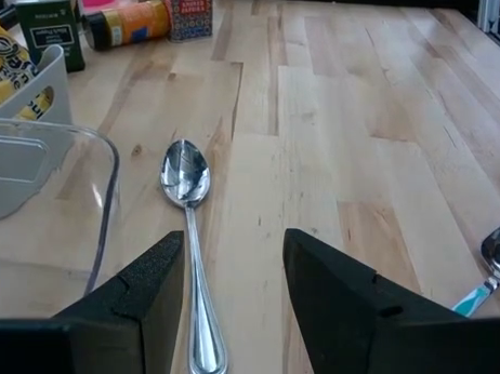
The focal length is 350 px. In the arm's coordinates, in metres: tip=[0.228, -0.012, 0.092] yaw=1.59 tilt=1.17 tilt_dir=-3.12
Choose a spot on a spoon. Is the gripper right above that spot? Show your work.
Spoon: pixel (184, 175)
Where the gripper would land: (220, 368)
Offset right in the image ≈ -0.024 m
Offset up in the image ≈ 0.132 m
Image right, in the arm's axes = (cos(yaw), sin(yaw)) = (cos(1.59), sin(1.59)) = (-0.019, 1.000)
Image up, in the arm's axes = (-sin(yaw), cos(yaw)) = (-1.000, -0.019)
Move = offset right × image right + offset up × image up = -0.024 × (-0.019, 1.000) + 0.132 × (-1.000, -0.019) = (-0.132, -0.027) m
Goal = tip + move = (0.228, -0.012) + (-0.132, -0.027) = (0.096, -0.039) m
Length of the move = √((-0.132)² + (-0.027)²) = 0.135 m
Lined up (within 0.02 m)? 0.135 ≥ 0.02, so no
